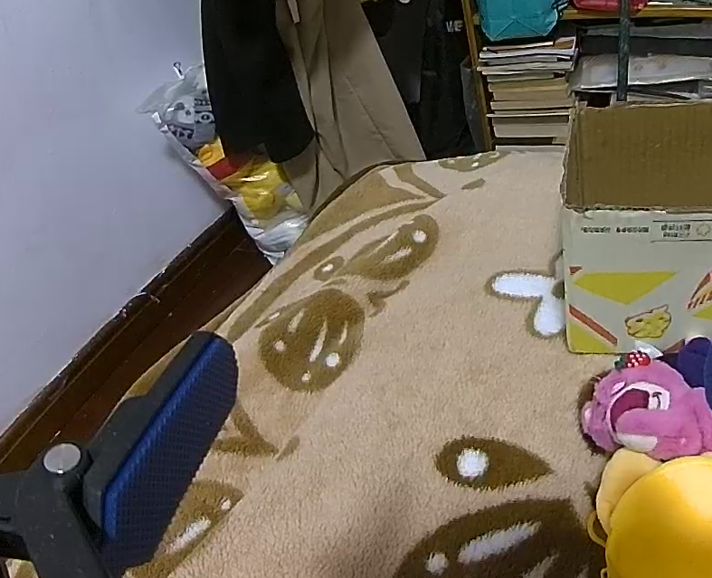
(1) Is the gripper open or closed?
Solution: It looks open, though only one finger is in view
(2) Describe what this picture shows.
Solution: A bed with a tan and brown patterned fluffy blanket has an open cardboard box and plush toys on its right side, with hanging clothes and shelves of books and papers behind it and part of a black and blue gripper at the lower left.
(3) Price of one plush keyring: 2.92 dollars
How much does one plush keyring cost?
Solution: 2.92 dollars
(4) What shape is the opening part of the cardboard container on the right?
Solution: Roughly rectangular
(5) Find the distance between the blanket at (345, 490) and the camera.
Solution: The depth is 0.32 metres.
